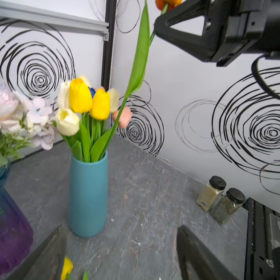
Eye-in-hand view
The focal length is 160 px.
The teal vase seen at <88, 193> has a depth from the camera of 12.0 in.
The picture puts the spot at <266, 165> at a depth of 22.0 in.
Taking the spot at <209, 267> as the reference, the spot at <173, 140> is farther away by 25.0 in.
Between the spot at <266, 165> and the teal vase seen at <88, 193>, the distance is 22.5 in.
In this image, the depth of the spot at <173, 132> is roughly 27.1 in.
Looking through the camera, the spot at <203, 212> is about 20.6 in away.
From the lens, the spot at <268, 192> is about 23.0 in away.
The distance from the spot at <203, 212> to the spot at <173, 140> is 11.2 in.
